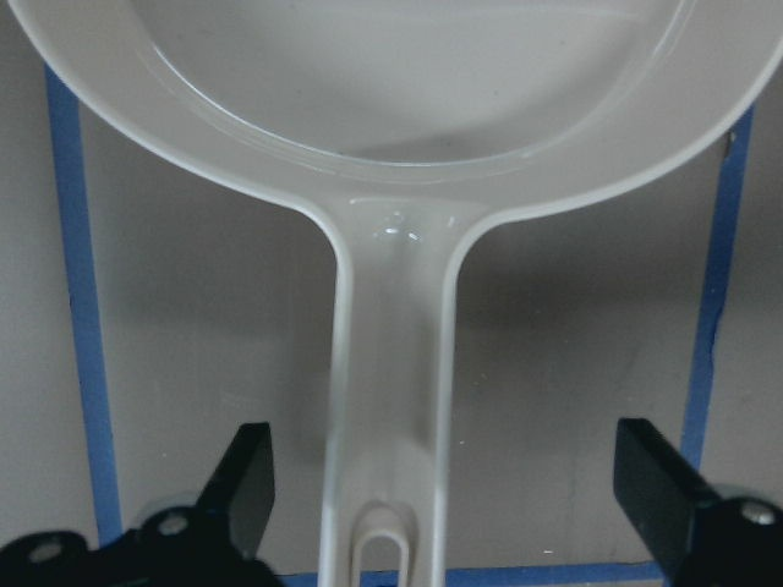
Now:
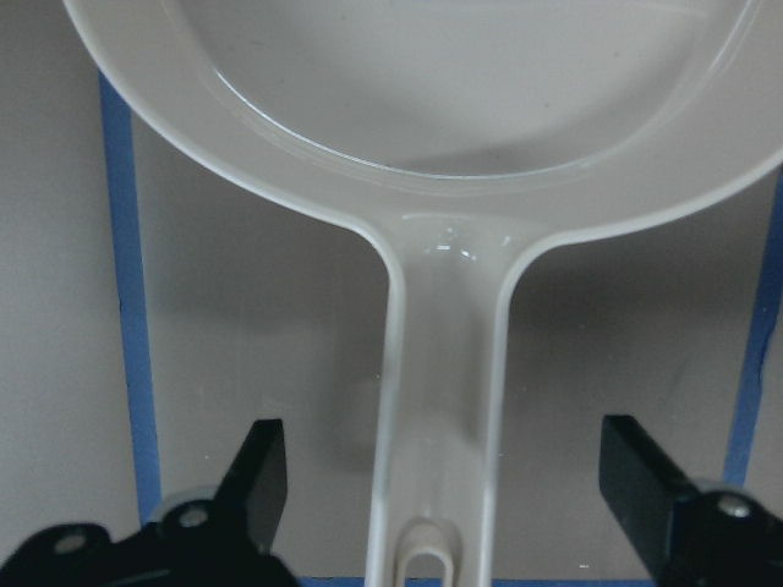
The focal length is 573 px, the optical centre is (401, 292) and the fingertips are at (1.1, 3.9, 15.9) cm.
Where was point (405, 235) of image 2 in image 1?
[353, 218]
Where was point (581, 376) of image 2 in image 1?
[538, 363]
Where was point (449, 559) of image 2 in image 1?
[405, 541]
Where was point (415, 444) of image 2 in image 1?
[367, 431]
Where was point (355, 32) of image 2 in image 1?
[305, 21]
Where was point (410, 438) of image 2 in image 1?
[362, 424]
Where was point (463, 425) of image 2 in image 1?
[415, 410]
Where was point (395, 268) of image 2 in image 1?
[343, 250]
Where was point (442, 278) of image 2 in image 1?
[390, 261]
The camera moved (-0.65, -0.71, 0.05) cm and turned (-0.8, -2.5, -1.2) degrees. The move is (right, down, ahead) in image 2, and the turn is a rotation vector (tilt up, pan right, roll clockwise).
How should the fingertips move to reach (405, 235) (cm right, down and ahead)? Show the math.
Same point in image 1: (353, 218)
Lens distortion: small
Corrected for the turn = (353, 218) rotated by (0.8, 2.5, 1.2) degrees = (380, 209)
Disparity in y = 209 - 235 = -26 px
Pixels from centre = 209 - 292 = -83 px
Depth = (focal length * move down - pixels from centre * move ahead) / disparity = (573 * (-0.71) - (-83) * 0.05) / (-26) = (-406.83 - (-4.15)) / (-26) = -402.68 / (-26) = 15.5 cm
Right of the camera = (x - centre x) * depth / focal length = (405 - 401) * 15.5 / 573 = 0.1 cm
Down from the camera = (y - centre y) * depth / focal length = (235 - 292) * 15.5 / 573 = -1.5 cm
Offset = (right, down, depth) - fingertips = (0.1, -1.5, 15.5) - (1.1, 3.9, 15.9) = (-1.0, -5.4, -0.4) cm
Between the fingers? no
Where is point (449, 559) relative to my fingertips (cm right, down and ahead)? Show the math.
Same point in image 1: (405, 541)
Lens distortion: small
Corrected for the turn = (405, 541) rotated by (0.8, 2.5, 1.2) degrees = (425, 532)
Disparity in y = 532 - 559 = -27 px
Pixels from centre = 532 - 292 = 240 px
Depth = (focal length * move down - pixels from centre * move ahead) / disparity = (573 * (-0.71) - 240 * 0.05) / (-27) = (-406.83 - 12) / (-27) = -418.83 / (-27) = 15.5 cm
Right of the camera = (x - centre x) * depth / focal length = (449 - 401) * 15.5 / 573 = 1.3 cm
Down from the camera = (y - centre y) * depth / focal length = (559 - 292) * 15.5 / 573 = 7.2 cm
Offset = (right, down, depth) - fingertips = (1.3, 7.2, 15.5) - (1.1, 3.9, 15.9) = (0.2, 3.3, -0.4) cm
Between the fingers? no
